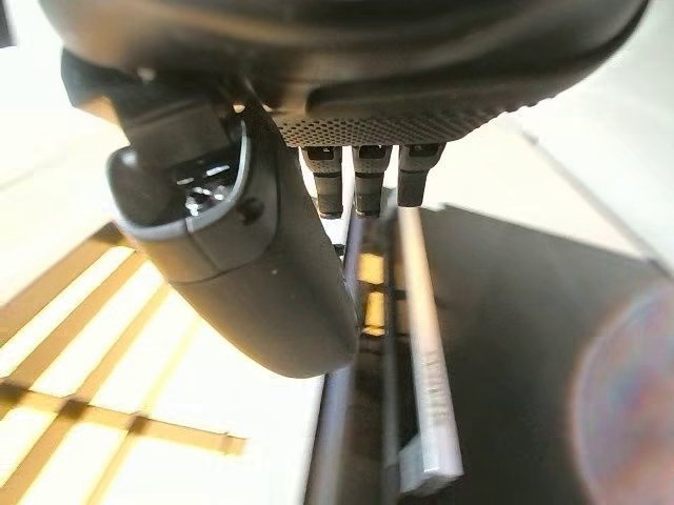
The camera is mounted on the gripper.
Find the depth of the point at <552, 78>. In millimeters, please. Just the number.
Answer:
54
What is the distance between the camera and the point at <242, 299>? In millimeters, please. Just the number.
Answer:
68
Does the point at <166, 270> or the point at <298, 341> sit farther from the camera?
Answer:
point at <298, 341>
